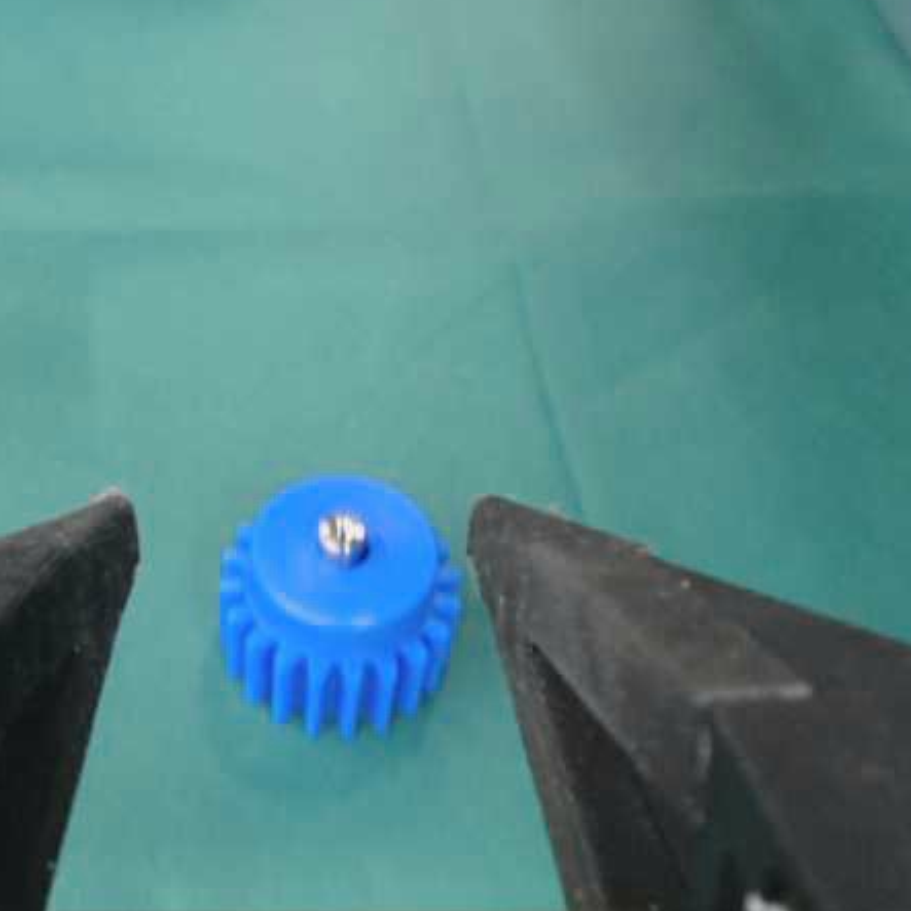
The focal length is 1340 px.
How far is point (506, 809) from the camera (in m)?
0.35
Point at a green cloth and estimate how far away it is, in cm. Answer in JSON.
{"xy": [609, 245], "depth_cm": 49.0}
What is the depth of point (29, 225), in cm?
48.1
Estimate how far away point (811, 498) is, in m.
0.42
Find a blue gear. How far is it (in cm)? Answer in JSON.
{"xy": [330, 640], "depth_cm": 33.5}
